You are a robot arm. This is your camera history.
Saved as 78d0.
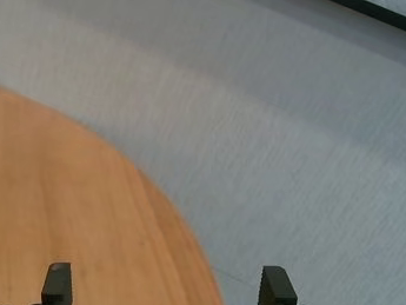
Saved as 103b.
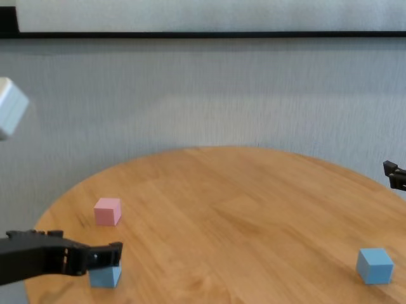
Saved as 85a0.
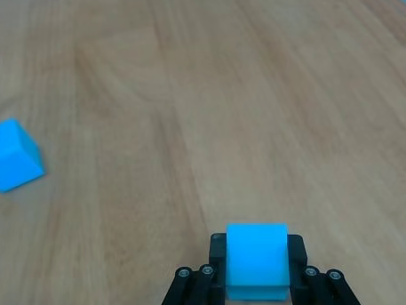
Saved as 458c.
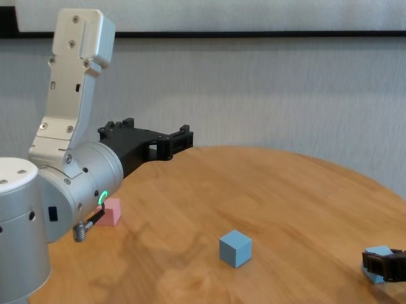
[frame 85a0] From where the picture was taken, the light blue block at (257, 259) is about 16.2 cm away.
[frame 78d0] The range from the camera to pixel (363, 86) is 51.0 cm.
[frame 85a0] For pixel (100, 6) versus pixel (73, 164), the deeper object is pixel (100, 6).
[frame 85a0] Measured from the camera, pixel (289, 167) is 22.7 cm away.
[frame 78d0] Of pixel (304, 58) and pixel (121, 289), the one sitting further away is pixel (304, 58).
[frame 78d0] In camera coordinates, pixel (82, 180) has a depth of 45.8 cm.
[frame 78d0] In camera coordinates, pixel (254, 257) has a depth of 60.8 cm.
